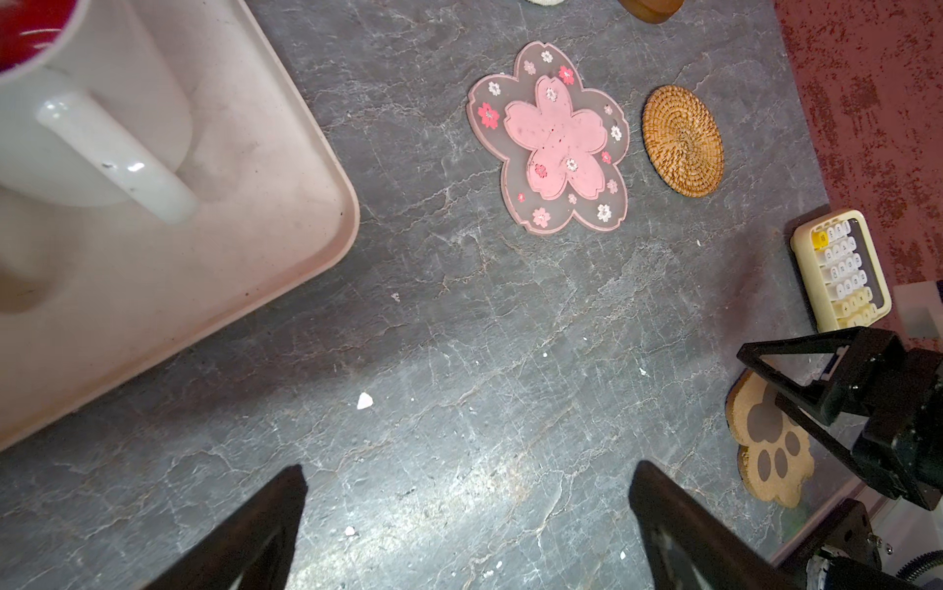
**How much should the claw move across and up or down to aim at the tray at (119, 285), in meters? Return JSON. Positive means right and down.**
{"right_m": -0.162, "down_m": -0.021}

**How far ahead of your fingertips is the tray at (119, 285), counting only the way the gripper faces, in meters? Return JSON.**
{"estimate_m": 0.081}

